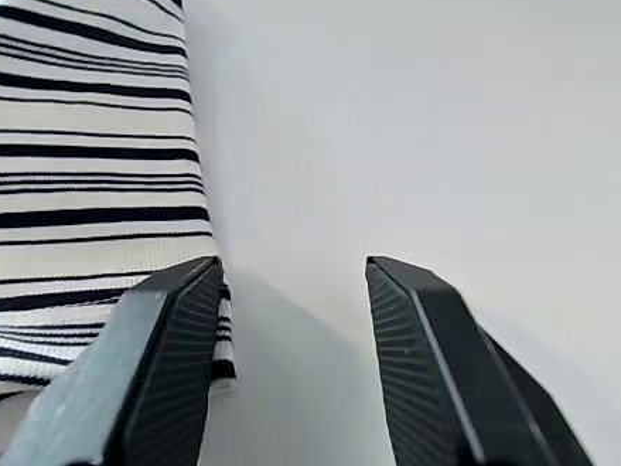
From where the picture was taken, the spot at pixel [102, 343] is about 6.6 centimetres away.
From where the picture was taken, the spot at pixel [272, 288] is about 11.1 centimetres away.
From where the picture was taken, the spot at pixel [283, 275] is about 11.3 centimetres away.
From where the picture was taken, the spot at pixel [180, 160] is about 12.3 centimetres away.
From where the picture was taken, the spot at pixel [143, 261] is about 10.3 centimetres away.
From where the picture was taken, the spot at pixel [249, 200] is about 12.1 centimetres away.
